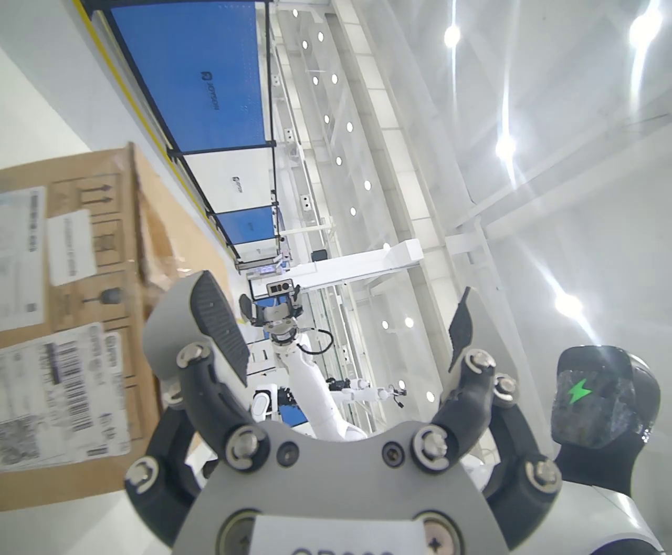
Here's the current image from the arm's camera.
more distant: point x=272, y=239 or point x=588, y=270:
point x=272, y=239
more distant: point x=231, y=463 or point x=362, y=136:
point x=362, y=136
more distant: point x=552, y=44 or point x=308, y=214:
point x=308, y=214
